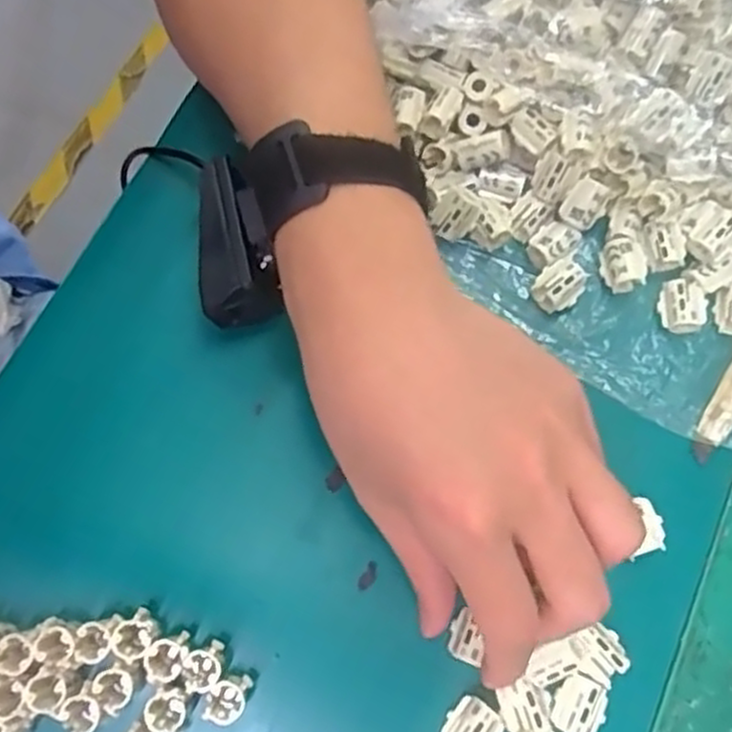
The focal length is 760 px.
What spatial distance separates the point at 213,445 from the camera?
0.33m

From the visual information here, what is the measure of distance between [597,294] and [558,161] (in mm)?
63

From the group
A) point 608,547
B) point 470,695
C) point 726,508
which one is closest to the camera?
point 608,547

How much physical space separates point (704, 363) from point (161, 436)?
245 millimetres

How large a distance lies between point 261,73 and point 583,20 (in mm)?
143

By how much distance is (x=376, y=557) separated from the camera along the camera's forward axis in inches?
12.43

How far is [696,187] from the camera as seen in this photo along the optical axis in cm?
35.0

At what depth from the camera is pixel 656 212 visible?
1.127 feet

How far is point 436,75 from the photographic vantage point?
0.35 meters

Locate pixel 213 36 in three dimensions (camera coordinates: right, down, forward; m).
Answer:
(-0.069, -0.148, 0.344)

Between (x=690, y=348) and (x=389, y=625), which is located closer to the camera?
(x=389, y=625)

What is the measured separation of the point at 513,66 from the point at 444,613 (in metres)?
0.23

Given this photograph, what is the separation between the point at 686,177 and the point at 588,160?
50mm

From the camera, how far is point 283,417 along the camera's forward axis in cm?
33.0

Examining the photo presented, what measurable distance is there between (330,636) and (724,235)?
241mm

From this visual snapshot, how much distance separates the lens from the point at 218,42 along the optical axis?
34.4cm

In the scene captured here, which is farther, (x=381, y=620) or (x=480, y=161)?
(x=480, y=161)

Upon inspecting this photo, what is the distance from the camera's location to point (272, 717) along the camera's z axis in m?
0.30

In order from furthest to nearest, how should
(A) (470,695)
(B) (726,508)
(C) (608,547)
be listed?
(B) (726,508), (A) (470,695), (C) (608,547)

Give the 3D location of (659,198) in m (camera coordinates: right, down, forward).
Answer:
(0.131, -0.075, 0.341)

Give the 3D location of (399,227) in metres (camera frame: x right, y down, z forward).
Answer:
(0.013, -0.051, 0.284)

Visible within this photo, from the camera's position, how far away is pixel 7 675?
28.0cm

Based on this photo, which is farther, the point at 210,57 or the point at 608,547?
the point at 210,57
